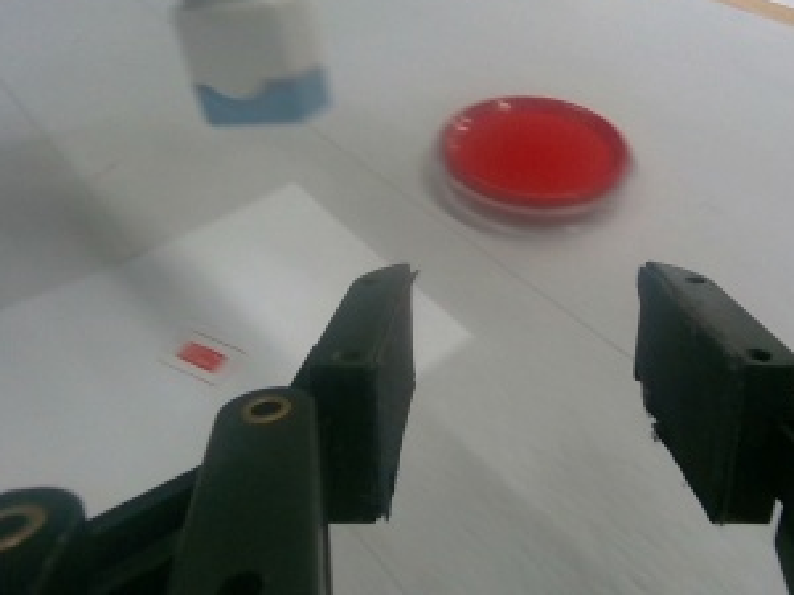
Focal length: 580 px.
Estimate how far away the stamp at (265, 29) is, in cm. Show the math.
True size ≈ 2.7 cm
Edges: (184, 52), (312, 17)
Apparent size = √((312 - 184)² + (52 - 17)²) = 133 px
Distance from the camera = focal length × true size / apparent size = 580 × 2.7 / 133 = 11.8 cm
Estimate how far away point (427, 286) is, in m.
0.19
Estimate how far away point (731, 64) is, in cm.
32.0
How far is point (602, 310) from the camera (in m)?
0.19
